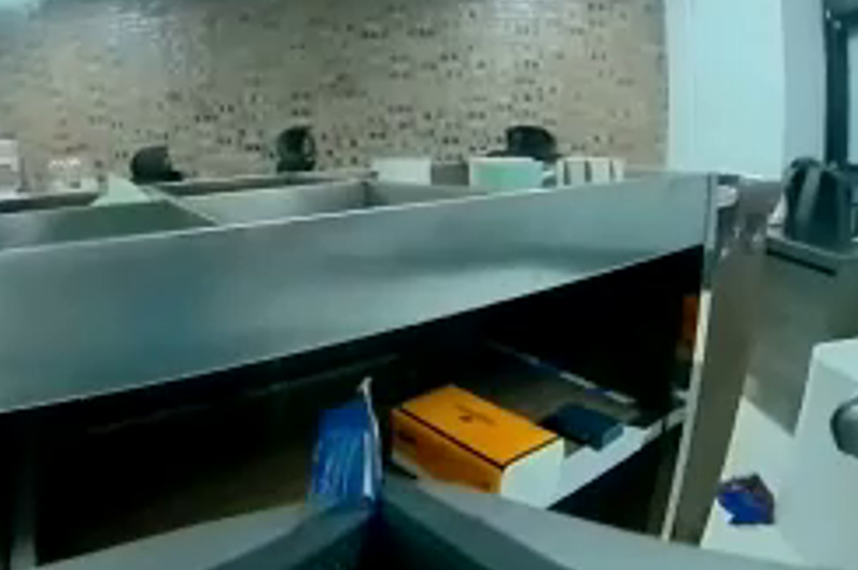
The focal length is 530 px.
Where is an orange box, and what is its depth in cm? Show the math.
Position in the image: (450, 438)
Edge pixels: (395, 420), (561, 463)
Apparent span = sqrt((561 - 395)^2 + (463 - 420)^2) = 171 px
Real span ≈ 16.6 cm
Depth = focal length * real span / apparent span = 530 * 16.6 / 171 = 51.5 cm
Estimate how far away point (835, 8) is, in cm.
214.4
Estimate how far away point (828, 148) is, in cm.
234.9
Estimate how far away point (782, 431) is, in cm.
168.0
